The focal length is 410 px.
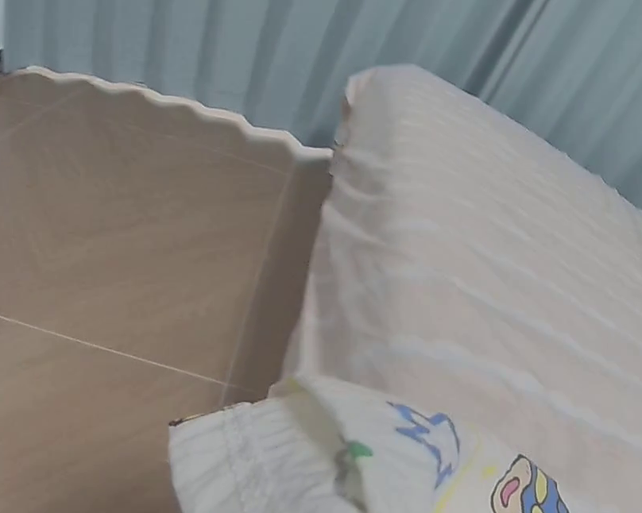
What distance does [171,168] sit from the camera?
1117mm

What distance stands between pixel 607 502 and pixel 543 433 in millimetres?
58

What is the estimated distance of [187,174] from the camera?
3.668 ft

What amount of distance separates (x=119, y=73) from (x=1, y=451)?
1.370 metres

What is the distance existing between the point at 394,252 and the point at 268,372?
1.443 feet

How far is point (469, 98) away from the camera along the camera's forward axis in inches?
41.53

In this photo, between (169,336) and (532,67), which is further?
(532,67)

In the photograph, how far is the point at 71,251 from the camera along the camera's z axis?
762 mm

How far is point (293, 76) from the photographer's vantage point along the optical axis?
1.382m

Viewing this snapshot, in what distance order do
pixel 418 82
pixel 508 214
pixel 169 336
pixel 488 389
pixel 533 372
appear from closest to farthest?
1. pixel 488 389
2. pixel 533 372
3. pixel 508 214
4. pixel 169 336
5. pixel 418 82

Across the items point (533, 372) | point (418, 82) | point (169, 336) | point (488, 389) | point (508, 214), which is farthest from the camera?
point (418, 82)

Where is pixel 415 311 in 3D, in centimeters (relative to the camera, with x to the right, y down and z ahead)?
(6.4, 3.6, 27.4)

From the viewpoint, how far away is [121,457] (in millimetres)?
488

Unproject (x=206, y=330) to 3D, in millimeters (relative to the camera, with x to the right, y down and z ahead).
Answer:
(-207, 128, 721)

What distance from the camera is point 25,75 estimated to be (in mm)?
1374

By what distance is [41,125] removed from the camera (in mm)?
1109

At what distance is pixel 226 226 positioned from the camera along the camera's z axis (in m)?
0.988

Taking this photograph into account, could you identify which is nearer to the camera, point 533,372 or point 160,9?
point 533,372

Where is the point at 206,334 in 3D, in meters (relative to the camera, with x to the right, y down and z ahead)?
(-0.205, 0.134, 0.713)

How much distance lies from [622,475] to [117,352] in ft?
2.227

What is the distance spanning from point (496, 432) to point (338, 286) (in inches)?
8.04

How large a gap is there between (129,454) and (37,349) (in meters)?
0.239

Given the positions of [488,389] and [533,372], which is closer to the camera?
[488,389]
